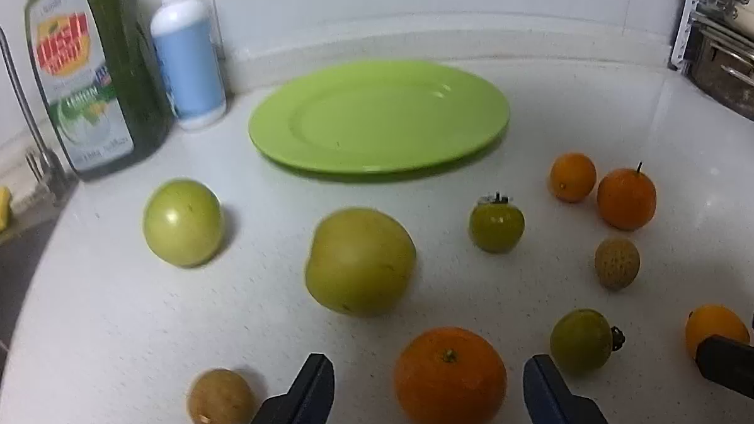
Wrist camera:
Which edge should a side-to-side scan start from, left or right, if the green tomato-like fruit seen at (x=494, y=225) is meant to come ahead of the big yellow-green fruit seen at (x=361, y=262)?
right
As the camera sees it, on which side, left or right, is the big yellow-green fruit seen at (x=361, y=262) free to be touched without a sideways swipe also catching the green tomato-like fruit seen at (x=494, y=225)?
left
